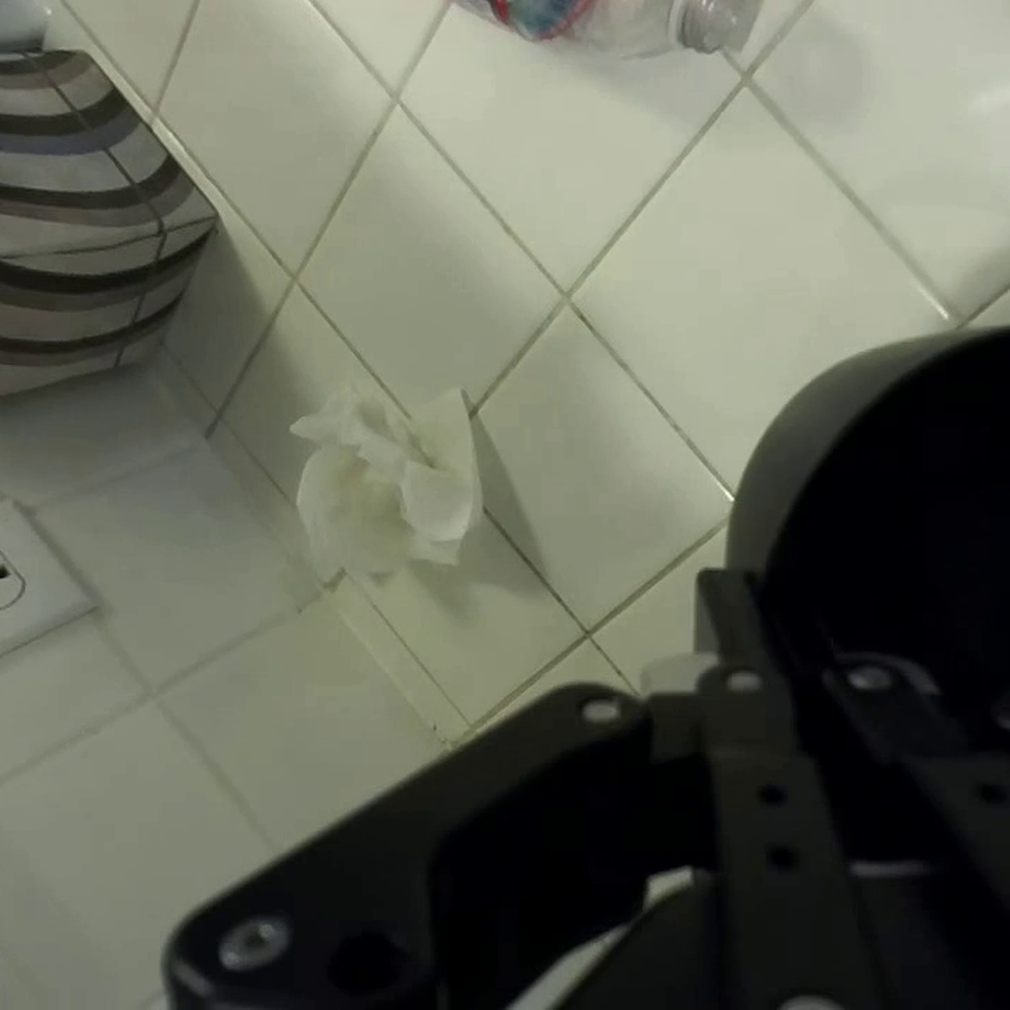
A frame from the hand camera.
1. I'm curious how wide the crumpled tissue is. Measure in cm. Roughly is fine.
About 8 cm.
2. Which object, the black cup or the crumpled tissue, has more distance to the camera?
The crumpled tissue.
3. When you look at this photo, can you tell me which of the two, the striped tissue box or the tabletop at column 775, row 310, is positioned farther away from the camera that took it?
The striped tissue box.
